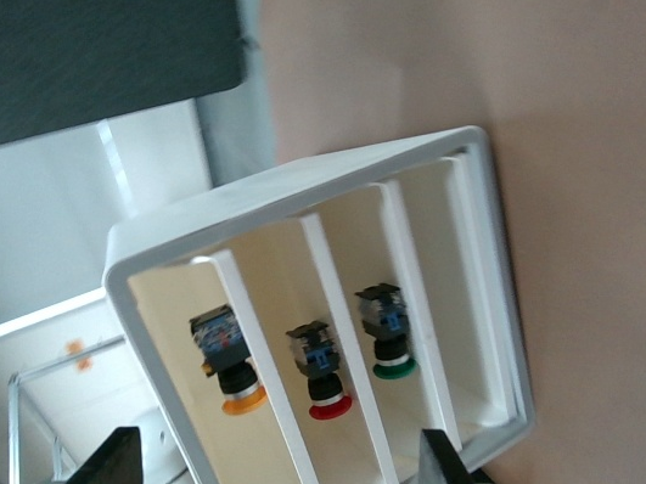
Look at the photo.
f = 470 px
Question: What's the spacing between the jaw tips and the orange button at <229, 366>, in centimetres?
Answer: Estimated at 18.8 cm.

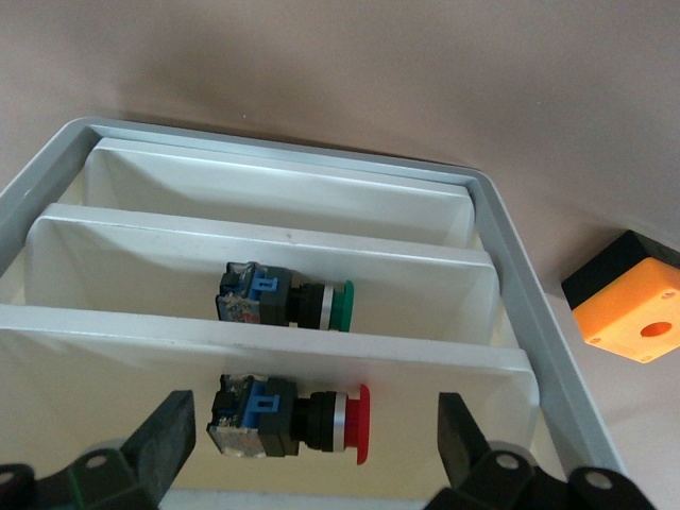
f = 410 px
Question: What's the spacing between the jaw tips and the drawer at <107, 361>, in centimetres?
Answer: Estimated at 10.3 cm.

